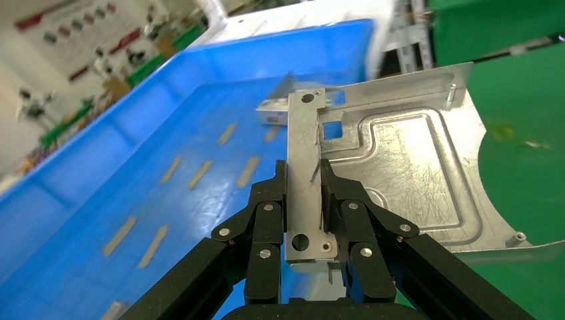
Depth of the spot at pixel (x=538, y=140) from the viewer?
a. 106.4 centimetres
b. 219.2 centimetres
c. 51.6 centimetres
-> c. 51.6 centimetres
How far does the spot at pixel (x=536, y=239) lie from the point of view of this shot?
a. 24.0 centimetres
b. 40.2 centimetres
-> b. 40.2 centimetres
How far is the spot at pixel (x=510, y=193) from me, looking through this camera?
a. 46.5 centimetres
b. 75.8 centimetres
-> a. 46.5 centimetres
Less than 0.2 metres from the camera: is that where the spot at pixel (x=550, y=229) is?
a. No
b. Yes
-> a. No
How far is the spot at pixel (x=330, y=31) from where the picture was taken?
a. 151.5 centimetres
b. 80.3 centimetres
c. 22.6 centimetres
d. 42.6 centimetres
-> d. 42.6 centimetres
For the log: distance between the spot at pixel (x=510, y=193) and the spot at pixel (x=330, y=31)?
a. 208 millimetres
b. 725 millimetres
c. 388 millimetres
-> c. 388 millimetres
